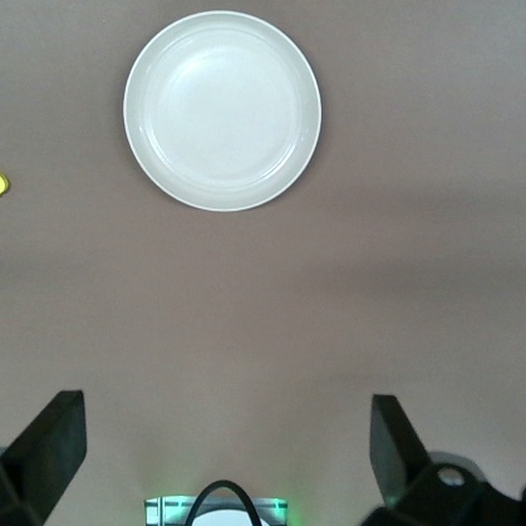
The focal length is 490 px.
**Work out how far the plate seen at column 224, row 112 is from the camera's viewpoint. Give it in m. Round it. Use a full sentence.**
The picture puts the plate seen at column 224, row 112 at a depth of 0.51 m.

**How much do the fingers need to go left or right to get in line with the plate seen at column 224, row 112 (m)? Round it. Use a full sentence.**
The arm's lateral step to align the jaws with the plate seen at column 224, row 112 is 0.03 m left.

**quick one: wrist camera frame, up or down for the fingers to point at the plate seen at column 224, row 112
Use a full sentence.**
In the wrist camera frame, the gripper points at the plate seen at column 224, row 112 by going up.

